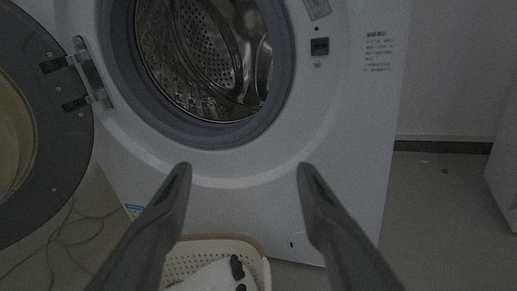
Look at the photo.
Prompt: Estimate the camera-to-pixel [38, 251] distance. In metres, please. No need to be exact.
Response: 0.76

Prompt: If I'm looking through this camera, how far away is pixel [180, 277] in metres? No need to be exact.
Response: 0.57

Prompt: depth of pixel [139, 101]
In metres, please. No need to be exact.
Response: 0.49

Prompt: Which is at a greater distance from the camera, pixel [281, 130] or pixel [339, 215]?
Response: pixel [281, 130]

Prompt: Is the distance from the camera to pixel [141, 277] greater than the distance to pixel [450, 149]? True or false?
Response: False

